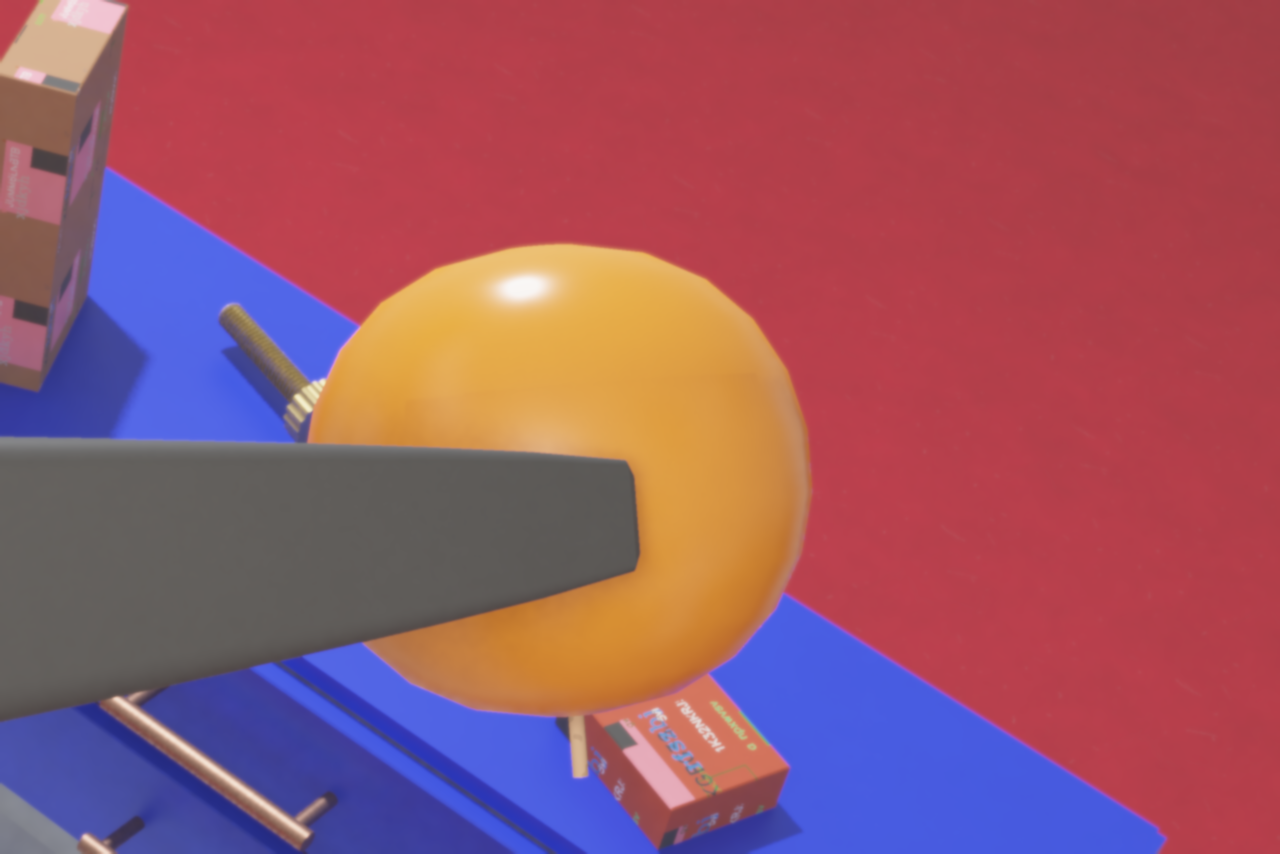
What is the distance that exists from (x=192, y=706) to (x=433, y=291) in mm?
923

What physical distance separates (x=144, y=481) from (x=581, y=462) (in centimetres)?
6.7

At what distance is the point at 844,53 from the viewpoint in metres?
2.990

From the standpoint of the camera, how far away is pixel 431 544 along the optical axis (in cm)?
34.7

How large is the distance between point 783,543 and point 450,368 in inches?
2.29

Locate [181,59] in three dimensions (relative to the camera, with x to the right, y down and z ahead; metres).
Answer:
(-0.463, -0.371, 2.637)

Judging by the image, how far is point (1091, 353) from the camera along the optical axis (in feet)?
8.579

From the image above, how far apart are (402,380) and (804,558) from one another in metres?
1.874

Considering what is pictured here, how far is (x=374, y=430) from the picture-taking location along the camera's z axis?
386 mm

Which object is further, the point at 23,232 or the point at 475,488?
the point at 23,232

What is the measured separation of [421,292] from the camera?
39.7cm

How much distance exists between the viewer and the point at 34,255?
51.06 inches

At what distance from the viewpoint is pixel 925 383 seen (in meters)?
2.502

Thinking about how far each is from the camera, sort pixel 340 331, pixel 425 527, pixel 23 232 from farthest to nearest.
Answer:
1. pixel 340 331
2. pixel 23 232
3. pixel 425 527

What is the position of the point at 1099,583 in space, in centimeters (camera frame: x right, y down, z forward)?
(40.8, 13.9, 232.0)

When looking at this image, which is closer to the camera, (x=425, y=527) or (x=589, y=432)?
(x=425, y=527)

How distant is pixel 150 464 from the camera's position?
0.324 metres

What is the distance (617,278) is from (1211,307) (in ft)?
7.968

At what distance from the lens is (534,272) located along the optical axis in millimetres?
392

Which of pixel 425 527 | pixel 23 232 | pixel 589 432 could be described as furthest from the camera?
pixel 23 232

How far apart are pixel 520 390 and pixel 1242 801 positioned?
1857mm

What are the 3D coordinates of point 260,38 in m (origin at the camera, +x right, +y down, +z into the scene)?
(-0.393, -0.402, 2.706)
